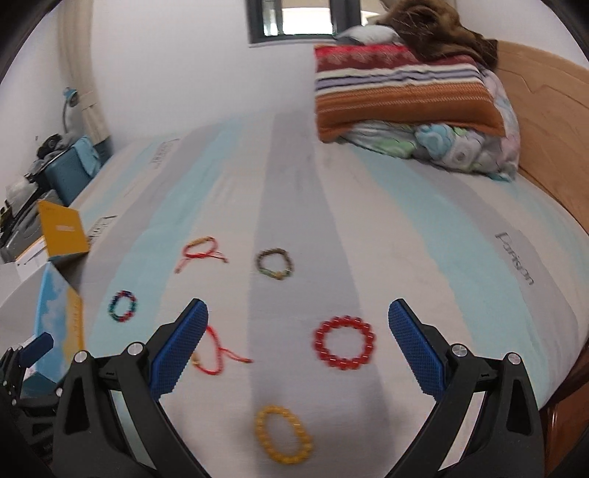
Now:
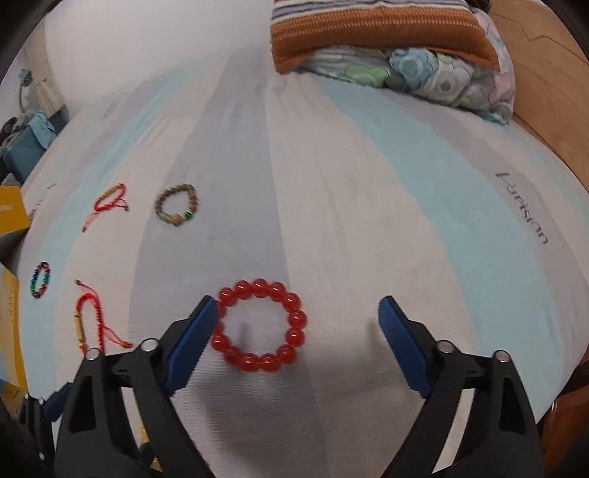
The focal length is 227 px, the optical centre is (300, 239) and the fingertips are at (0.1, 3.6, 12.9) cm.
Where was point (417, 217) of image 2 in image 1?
[437, 274]
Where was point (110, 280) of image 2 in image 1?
[223, 316]
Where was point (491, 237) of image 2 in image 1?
[487, 284]
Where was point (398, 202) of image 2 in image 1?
[425, 265]
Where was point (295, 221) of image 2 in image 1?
[362, 279]
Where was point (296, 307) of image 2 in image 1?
[369, 331]
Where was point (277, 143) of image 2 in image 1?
[339, 219]
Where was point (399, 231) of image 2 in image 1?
[425, 284]
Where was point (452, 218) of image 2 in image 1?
[460, 273]
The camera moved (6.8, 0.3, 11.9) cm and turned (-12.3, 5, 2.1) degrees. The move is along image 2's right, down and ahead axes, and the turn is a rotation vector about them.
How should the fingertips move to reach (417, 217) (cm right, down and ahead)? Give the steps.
Same point in image 1: (437, 274)
Lens distortion: too large to triangulate
Depth by eye ≈ 21.0 cm
Right of the camera ≈ 11.9 cm
Down from the camera ≈ -2.3 cm
Offset = (right, down, depth) - fingertips = (11.9, -2.3, 21.0) - (0.1, 3.6, 12.9) = (11.8, -5.9, 8.1) cm
If I closed now, would that point be between the fingertips? no
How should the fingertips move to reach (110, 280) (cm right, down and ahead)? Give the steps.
Same point in image 1: (223, 316)
Lens distortion: too large to triangulate
Depth by eye ≈ 16.9 cm
Right of the camera ≈ -19.4 cm
Down from the camera ≈ 4.2 cm
Offset = (right, down, depth) - fingertips = (-19.4, 4.2, 16.9) - (0.1, 3.6, 12.9) = (-19.5, 0.6, 4.0) cm
If I closed now, would that point be between the fingertips? no
